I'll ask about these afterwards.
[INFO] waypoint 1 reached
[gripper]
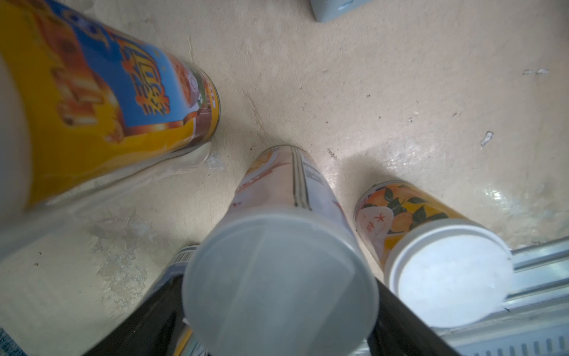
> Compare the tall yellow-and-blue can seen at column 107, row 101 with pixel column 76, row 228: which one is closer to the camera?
tall yellow-and-blue can seen at column 107, row 101
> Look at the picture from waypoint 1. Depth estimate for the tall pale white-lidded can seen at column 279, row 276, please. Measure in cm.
6.1
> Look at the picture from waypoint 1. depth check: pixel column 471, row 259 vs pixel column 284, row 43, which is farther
pixel column 284, row 43
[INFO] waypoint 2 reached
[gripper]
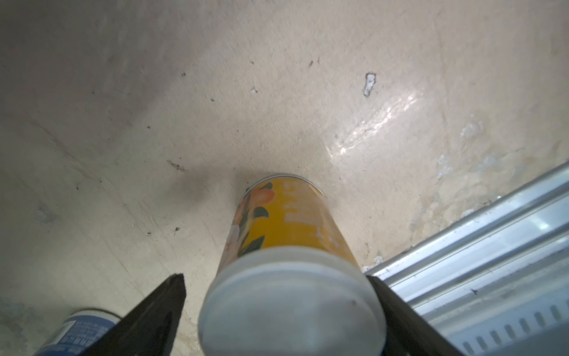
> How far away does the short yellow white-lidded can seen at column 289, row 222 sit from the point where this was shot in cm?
7.7
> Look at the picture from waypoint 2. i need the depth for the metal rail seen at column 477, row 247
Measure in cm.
13.8
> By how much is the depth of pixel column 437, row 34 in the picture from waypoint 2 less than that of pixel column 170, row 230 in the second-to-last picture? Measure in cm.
10.3
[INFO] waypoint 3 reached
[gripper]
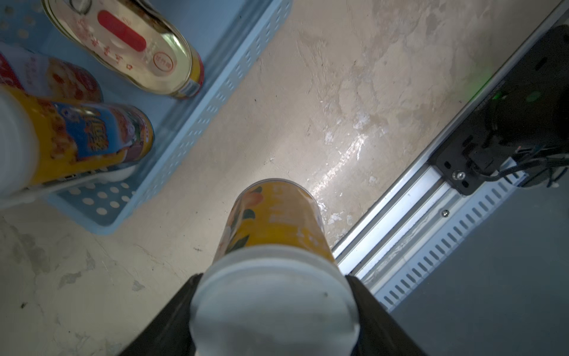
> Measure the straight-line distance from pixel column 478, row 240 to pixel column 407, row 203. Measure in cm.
11.6
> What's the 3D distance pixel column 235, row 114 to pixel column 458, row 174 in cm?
28.3
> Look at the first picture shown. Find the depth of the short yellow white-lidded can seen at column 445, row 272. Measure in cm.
10.8
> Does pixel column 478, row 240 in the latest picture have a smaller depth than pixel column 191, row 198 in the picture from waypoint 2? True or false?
false
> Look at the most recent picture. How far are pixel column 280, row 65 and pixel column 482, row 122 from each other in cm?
25.4
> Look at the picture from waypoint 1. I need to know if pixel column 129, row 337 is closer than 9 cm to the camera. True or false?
true
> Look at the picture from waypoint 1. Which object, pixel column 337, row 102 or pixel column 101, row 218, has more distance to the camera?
pixel column 101, row 218
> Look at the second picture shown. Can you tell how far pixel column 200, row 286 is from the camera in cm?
15.3
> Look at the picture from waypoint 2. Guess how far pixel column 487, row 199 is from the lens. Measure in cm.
12.7
